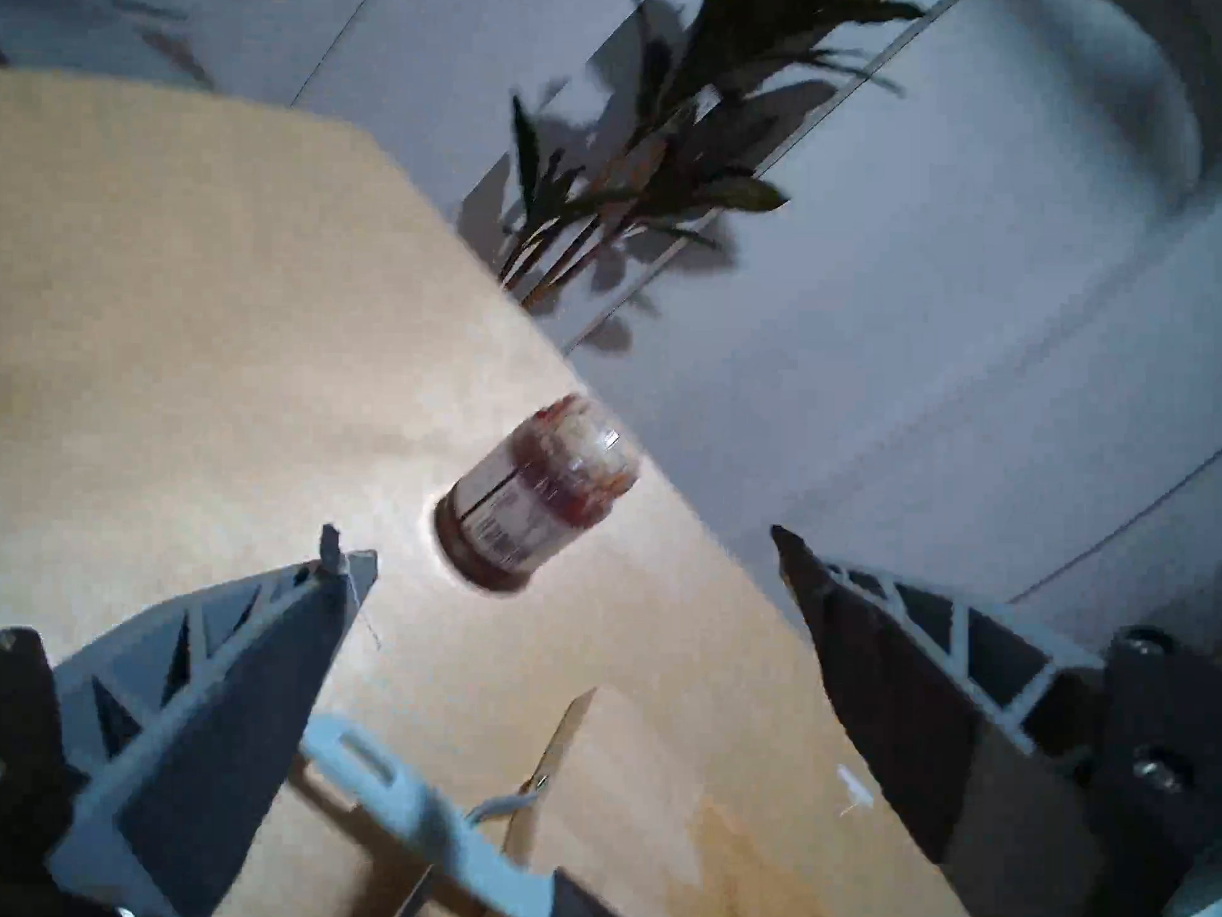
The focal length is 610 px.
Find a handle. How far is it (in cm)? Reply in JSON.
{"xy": [410, 809], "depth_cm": 16.9}
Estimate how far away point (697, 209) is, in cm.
148.6
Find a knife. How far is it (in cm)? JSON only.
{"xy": [544, 904], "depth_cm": 17.8}
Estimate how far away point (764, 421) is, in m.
1.77
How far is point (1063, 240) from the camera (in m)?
1.43
